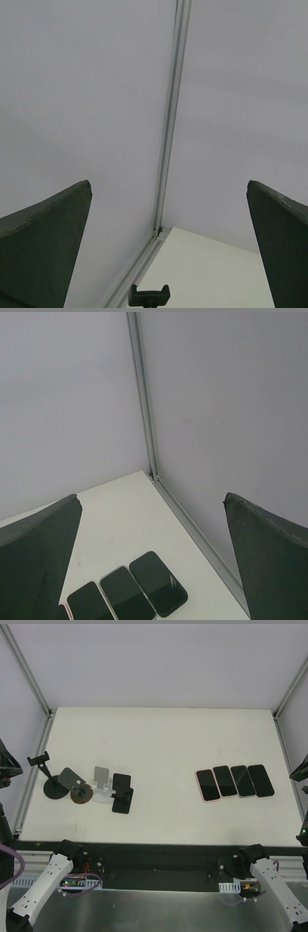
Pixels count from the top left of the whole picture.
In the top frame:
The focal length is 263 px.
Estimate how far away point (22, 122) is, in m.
0.33
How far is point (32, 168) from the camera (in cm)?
36.7
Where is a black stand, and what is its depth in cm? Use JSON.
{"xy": [149, 297], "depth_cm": 46.6}
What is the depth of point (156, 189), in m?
0.91
